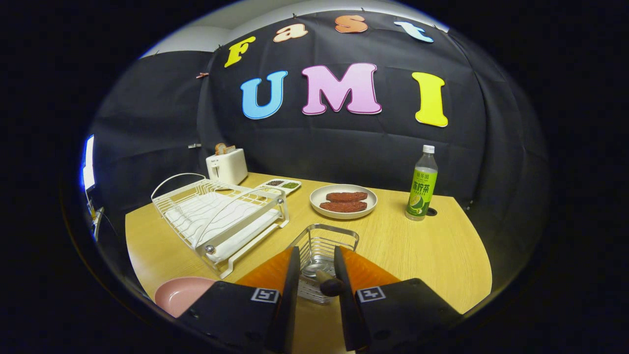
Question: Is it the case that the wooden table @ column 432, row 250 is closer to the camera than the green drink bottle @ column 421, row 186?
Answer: yep

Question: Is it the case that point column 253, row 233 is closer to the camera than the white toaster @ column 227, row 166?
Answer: yep

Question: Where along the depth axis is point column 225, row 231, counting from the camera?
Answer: approximately 22.0 cm

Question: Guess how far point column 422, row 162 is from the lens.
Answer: approximately 31.7 cm

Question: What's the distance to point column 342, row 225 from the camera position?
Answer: approximately 36.9 cm

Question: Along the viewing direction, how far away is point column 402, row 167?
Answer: approximately 58.8 cm

